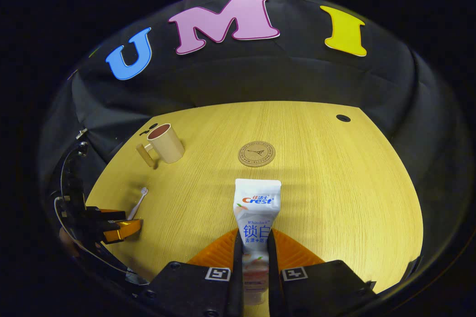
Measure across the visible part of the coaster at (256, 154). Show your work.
Physical span ≈ 9.1 cm
Opposite edges: (238, 154), (274, 154)
Apparent span = 274 - 238 = 36 px
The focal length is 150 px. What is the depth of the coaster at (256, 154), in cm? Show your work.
Depth = focal length · physical span / apparent span = 150 · 9.1 / 36 = 37.9 cm
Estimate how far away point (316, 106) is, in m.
0.499
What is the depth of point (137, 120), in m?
0.671
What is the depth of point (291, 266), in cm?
7.2
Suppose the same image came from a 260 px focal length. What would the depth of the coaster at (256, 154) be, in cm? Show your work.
Depth = focal length · physical span / apparent span = 260 · 9.1 / 36 = 65.7 cm
